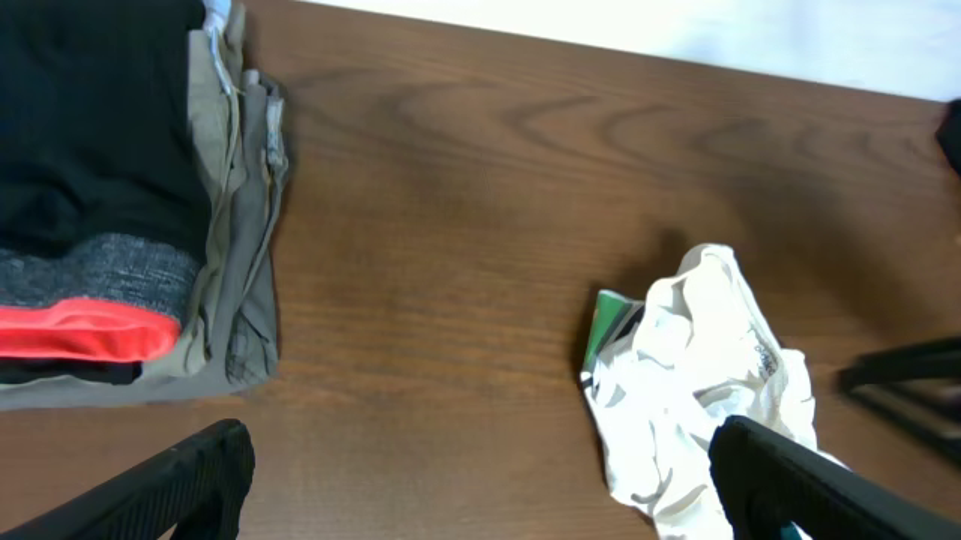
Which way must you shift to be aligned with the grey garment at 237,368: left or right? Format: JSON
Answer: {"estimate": "left"}
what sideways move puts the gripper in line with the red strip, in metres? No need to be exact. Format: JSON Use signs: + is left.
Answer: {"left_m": 0.20}
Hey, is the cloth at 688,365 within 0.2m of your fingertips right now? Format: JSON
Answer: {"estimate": false}
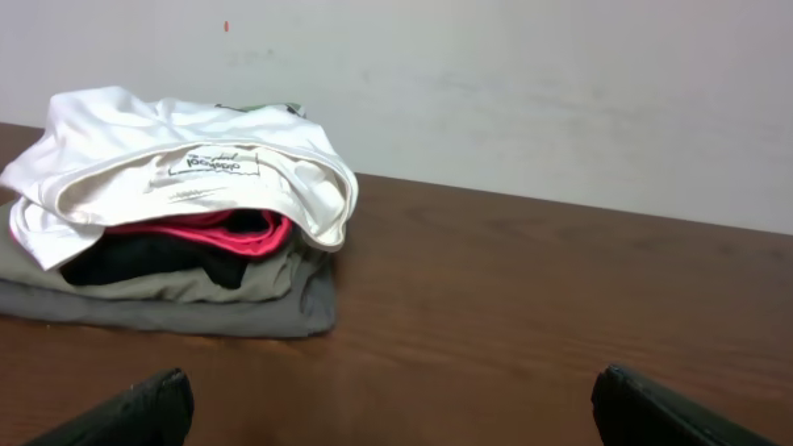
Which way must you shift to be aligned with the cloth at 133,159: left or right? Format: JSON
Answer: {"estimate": "left"}
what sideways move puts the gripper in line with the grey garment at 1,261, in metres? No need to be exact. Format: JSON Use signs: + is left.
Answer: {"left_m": 0.27}
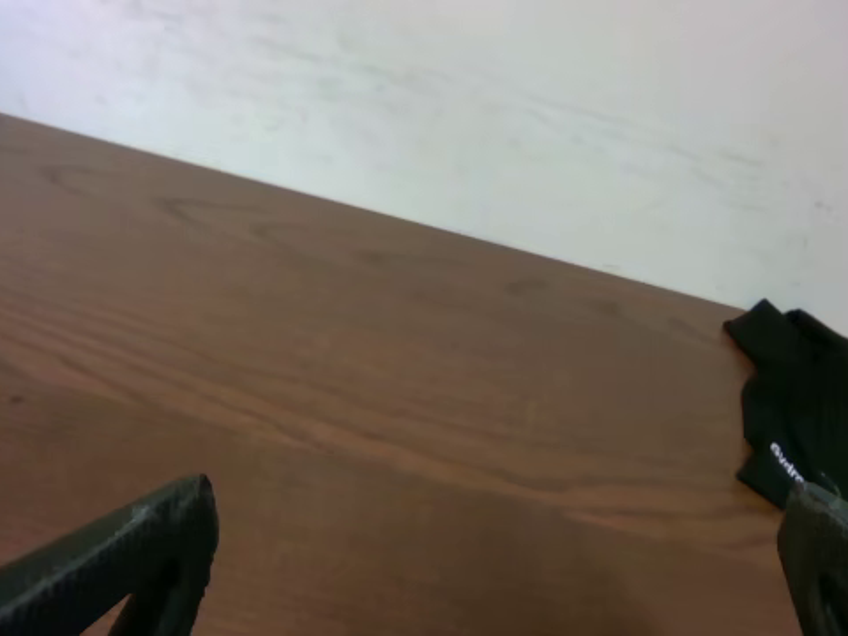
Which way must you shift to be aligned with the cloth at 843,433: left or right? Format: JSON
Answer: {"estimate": "right"}
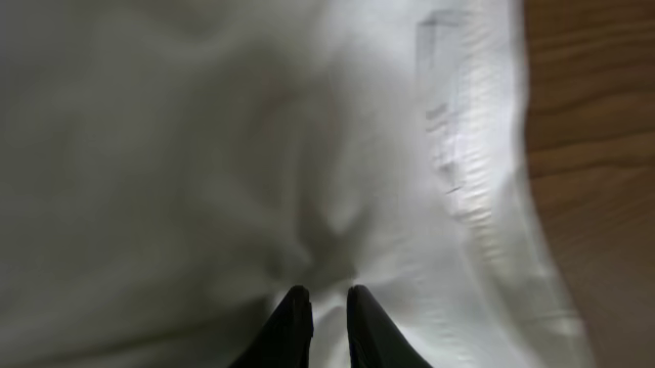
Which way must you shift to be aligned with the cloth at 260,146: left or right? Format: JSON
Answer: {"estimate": "left"}
